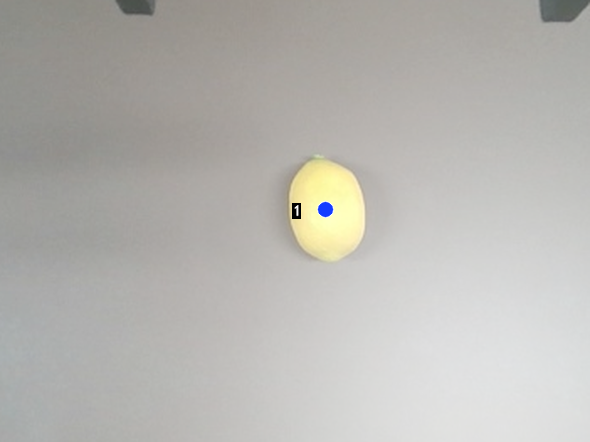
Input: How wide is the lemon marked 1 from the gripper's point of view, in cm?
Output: In reality, the lemon marked 1 is 6.3 centimeters wide.
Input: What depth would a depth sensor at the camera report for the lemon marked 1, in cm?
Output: The camera sees the lemon marked 1 at a depth of 52.2 centimeters.
